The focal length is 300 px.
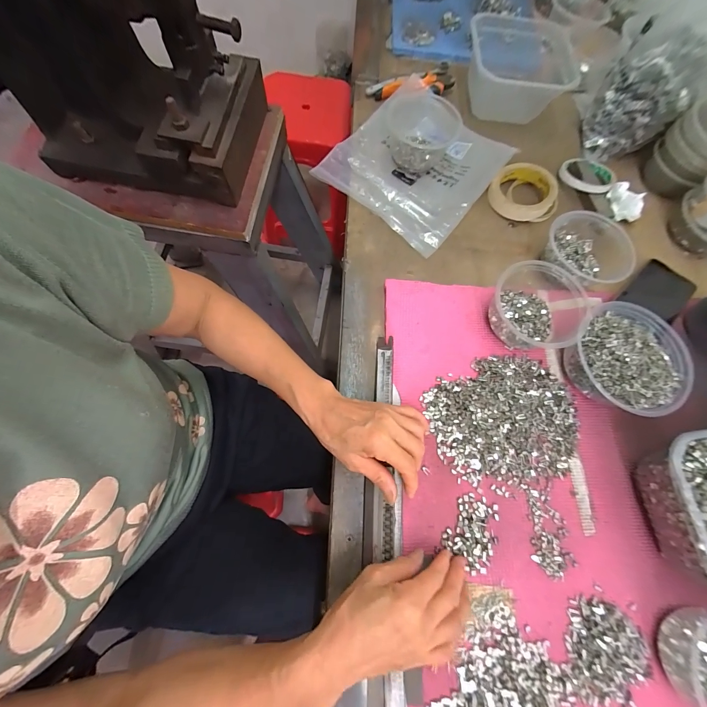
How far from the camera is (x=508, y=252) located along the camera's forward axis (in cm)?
47.3

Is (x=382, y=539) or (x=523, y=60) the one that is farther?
(x=523, y=60)

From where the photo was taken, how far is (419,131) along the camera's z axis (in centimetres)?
51.9

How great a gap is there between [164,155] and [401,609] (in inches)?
23.70

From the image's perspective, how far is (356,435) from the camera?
298mm

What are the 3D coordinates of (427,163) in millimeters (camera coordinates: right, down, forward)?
(121, -312, 497)

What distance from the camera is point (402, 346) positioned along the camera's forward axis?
40.2 centimetres

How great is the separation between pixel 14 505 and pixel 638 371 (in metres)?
0.565

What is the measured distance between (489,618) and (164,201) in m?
0.699

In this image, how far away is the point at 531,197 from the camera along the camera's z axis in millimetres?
506

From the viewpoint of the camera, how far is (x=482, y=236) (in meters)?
0.482

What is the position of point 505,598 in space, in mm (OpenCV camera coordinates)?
(160, 258, 320)

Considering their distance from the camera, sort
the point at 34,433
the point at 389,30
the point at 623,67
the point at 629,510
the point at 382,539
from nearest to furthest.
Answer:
the point at 34,433
the point at 382,539
the point at 629,510
the point at 623,67
the point at 389,30

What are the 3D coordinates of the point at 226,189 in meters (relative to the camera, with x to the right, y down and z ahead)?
(-0.195, -0.252, 0.466)

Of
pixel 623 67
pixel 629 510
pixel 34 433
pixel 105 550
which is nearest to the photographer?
pixel 34 433

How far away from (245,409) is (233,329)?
0.763 feet

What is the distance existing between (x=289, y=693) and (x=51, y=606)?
0.186 metres

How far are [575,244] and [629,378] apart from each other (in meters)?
0.212

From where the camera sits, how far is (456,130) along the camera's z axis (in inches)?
19.88

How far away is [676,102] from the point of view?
47.0 cm

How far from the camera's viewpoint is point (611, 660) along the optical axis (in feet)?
0.988

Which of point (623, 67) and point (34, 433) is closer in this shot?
point (34, 433)

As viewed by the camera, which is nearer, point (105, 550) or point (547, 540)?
point (105, 550)
